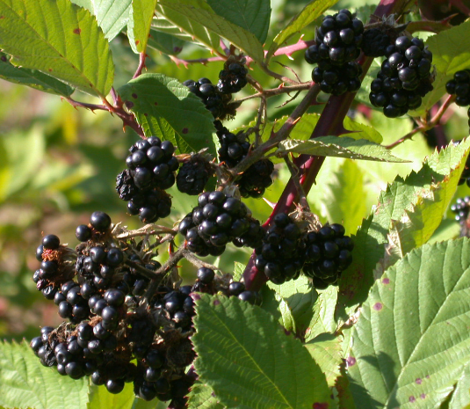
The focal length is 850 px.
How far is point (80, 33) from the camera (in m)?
0.26
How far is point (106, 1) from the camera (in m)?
0.29
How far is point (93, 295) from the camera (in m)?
0.24
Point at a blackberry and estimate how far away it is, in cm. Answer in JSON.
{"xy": [219, 224], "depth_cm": 23.1}
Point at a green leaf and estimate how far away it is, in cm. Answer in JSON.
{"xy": [339, 149], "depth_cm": 23.2}
